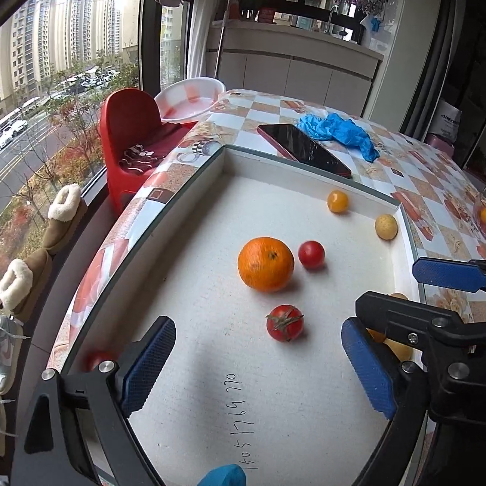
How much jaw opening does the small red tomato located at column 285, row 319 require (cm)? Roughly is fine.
2 cm
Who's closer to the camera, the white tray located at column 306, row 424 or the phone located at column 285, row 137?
the white tray
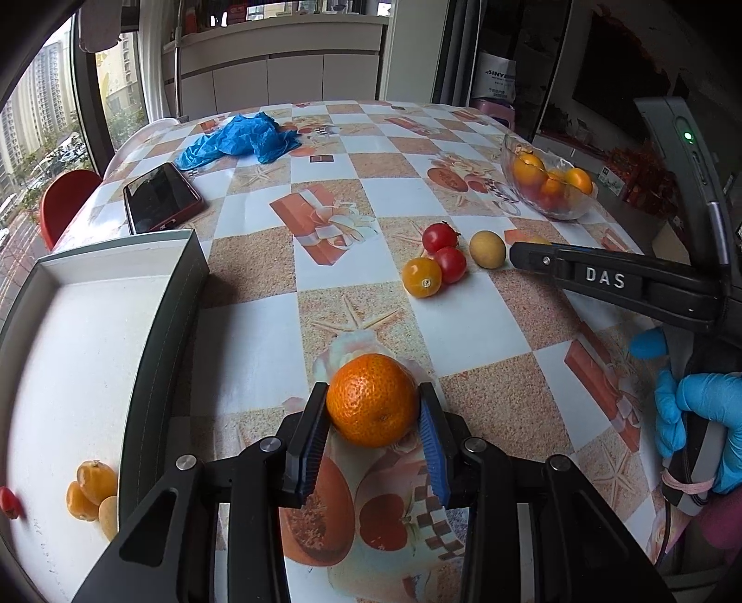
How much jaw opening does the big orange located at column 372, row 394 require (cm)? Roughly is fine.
3 cm
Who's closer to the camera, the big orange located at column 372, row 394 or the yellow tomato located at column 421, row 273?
the big orange
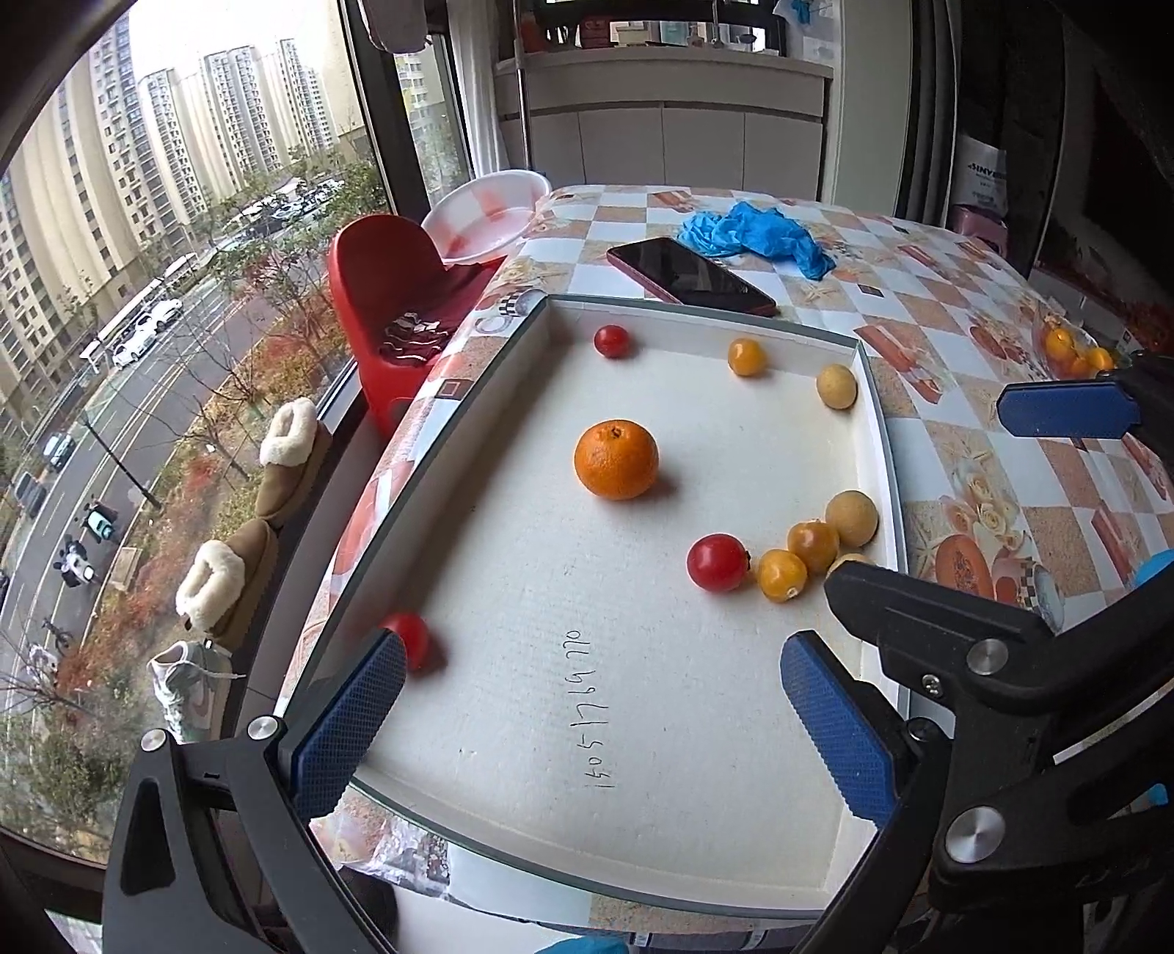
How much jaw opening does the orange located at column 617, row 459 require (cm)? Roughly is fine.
4 cm
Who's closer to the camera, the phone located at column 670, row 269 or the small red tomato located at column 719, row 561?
the small red tomato
